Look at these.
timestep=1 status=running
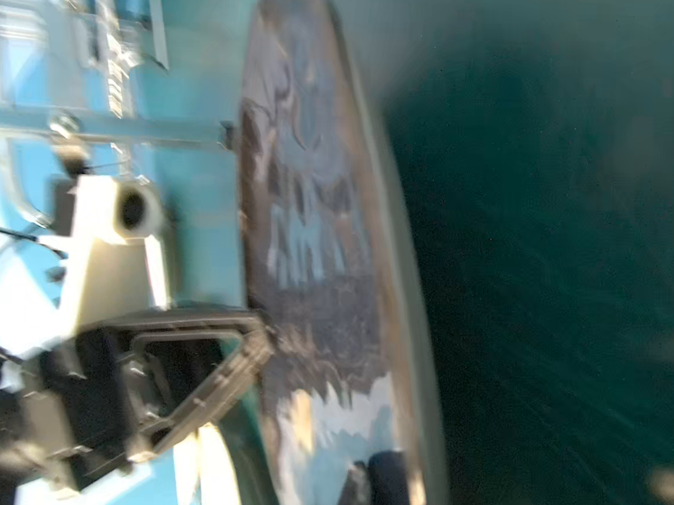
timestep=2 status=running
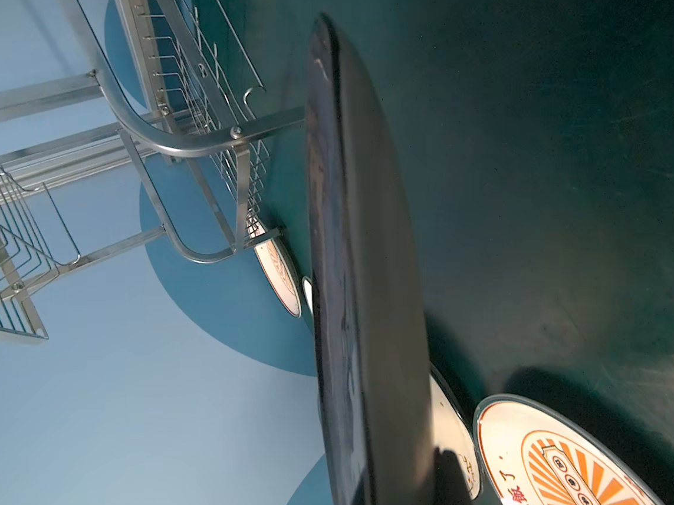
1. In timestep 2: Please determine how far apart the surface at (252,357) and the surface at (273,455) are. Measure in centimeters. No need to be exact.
About 18 cm
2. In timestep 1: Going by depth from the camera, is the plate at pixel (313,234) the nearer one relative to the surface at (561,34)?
No
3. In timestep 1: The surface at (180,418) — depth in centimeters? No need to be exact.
About 19 cm
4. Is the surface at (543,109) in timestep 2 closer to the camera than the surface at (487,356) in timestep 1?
No
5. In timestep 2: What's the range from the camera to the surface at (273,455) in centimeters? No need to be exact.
About 80 cm
